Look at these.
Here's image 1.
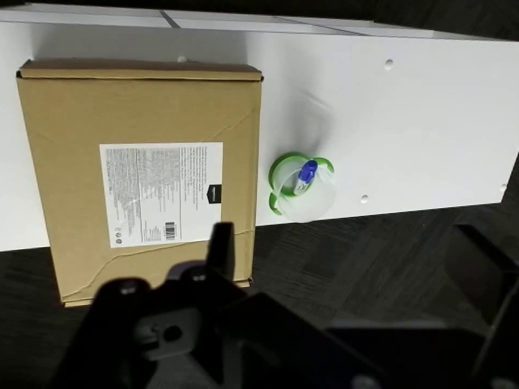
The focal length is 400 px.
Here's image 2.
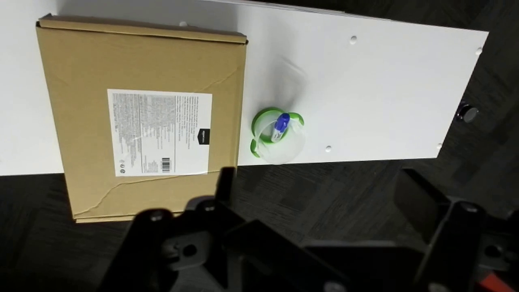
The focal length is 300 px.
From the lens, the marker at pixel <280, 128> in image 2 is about 49.0 cm away.
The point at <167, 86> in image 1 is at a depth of 43.6 cm.
